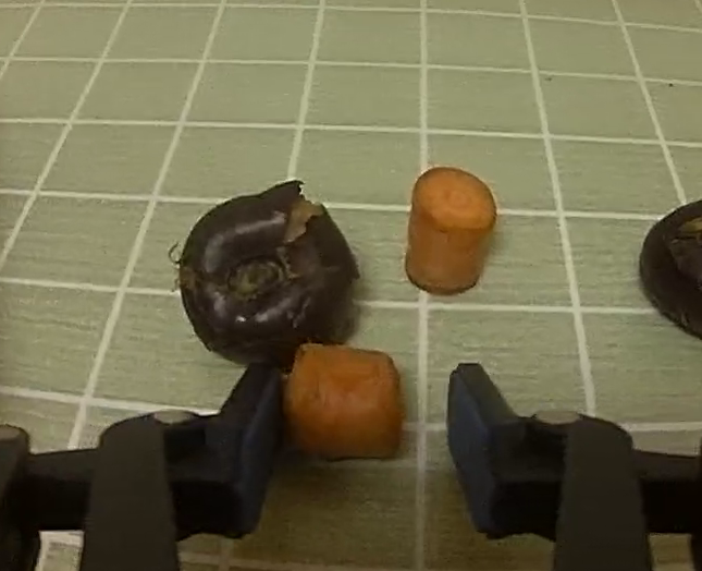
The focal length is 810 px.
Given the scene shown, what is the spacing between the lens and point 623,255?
0.661 feet

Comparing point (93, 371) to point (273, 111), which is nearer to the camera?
point (93, 371)

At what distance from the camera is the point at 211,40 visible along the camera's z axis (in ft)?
0.880

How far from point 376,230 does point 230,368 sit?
5.5 cm

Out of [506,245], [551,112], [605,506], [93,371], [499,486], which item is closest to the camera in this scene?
[605,506]

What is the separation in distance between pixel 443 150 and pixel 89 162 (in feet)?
0.341

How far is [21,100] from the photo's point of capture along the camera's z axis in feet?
0.819

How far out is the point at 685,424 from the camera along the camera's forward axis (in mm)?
166

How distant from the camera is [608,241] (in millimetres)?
205

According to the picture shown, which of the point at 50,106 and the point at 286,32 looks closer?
the point at 50,106

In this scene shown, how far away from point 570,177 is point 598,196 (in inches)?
0.41

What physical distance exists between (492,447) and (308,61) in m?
0.183

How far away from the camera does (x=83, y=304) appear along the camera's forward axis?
0.192m

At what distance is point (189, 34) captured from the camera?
0.893 feet

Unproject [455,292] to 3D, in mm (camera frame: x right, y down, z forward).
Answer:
(25, 2, 194)

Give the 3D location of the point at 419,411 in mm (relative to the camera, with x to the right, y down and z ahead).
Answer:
(14, 27, 171)

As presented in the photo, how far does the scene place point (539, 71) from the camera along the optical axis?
0.256 m

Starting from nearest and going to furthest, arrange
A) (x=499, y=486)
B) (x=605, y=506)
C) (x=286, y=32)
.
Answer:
1. (x=605, y=506)
2. (x=499, y=486)
3. (x=286, y=32)

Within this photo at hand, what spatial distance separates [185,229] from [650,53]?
0.565ft

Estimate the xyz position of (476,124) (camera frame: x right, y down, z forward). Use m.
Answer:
(0.038, -0.048, 0.238)

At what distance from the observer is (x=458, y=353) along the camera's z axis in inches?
7.16

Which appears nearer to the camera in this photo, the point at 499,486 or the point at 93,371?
the point at 499,486
